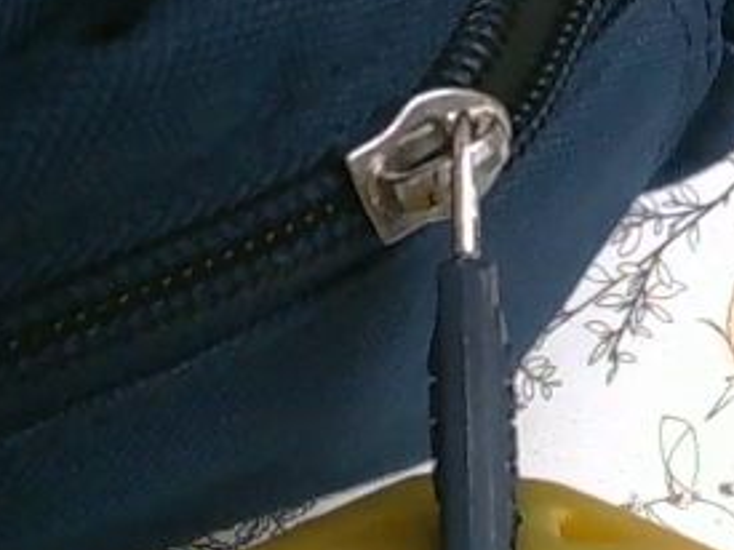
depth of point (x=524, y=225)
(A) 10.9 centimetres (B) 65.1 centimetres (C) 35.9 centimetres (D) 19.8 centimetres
A

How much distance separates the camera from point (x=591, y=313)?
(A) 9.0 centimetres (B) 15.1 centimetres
B

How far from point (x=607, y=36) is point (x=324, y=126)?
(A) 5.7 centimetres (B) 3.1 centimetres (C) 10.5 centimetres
B

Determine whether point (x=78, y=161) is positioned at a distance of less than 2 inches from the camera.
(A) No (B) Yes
A

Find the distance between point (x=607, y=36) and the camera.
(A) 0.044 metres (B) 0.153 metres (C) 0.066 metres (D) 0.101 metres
D

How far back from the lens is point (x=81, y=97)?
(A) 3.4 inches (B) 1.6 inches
A

